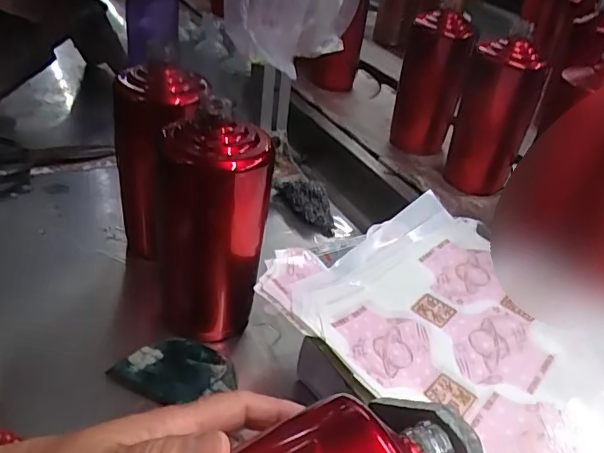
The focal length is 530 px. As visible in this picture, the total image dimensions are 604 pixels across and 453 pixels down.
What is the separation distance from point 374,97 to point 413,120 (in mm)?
215

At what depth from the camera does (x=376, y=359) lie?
0.37 m

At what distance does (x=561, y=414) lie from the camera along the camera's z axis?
1.179ft

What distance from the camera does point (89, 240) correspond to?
54.7cm

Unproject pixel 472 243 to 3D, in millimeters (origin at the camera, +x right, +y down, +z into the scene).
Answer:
(165, 16, 514)

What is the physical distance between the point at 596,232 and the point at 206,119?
1.706 ft

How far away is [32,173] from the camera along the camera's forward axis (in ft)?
2.04

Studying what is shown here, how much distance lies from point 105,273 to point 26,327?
0.14m

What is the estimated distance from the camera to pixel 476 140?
660 millimetres

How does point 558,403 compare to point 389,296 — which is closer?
point 558,403

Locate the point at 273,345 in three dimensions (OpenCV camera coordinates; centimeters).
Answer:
(-2.4, 10.0, 44.6)

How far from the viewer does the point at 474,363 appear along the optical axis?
389mm

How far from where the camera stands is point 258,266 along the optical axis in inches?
16.48

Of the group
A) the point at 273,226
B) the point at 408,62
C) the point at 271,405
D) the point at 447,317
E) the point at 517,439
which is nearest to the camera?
the point at 271,405

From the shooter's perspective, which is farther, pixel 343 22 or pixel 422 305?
pixel 343 22

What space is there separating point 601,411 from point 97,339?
1.616 feet

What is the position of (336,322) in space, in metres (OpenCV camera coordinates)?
(0.026, 0.071, 0.389)

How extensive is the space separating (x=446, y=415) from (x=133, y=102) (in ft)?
1.14

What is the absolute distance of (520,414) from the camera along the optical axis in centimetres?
35.8

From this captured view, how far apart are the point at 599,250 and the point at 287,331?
0.44 m

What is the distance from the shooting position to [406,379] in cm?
36.6

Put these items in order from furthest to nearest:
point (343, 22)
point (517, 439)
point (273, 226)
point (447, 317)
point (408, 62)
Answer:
point (408, 62)
point (273, 226)
point (343, 22)
point (447, 317)
point (517, 439)

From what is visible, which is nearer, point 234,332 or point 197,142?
point 197,142
